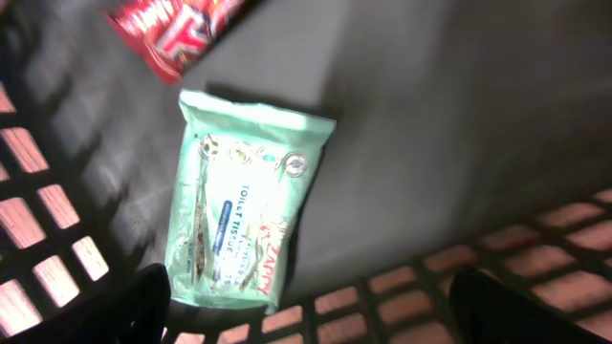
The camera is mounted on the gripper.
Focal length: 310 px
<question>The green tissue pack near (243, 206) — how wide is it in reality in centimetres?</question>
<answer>7.4 centimetres</answer>
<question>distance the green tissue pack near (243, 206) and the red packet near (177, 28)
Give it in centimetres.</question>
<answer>10.1 centimetres</answer>
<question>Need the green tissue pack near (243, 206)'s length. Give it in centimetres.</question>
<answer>12.2 centimetres</answer>
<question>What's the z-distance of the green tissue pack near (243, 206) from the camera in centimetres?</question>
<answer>17.8 centimetres</answer>
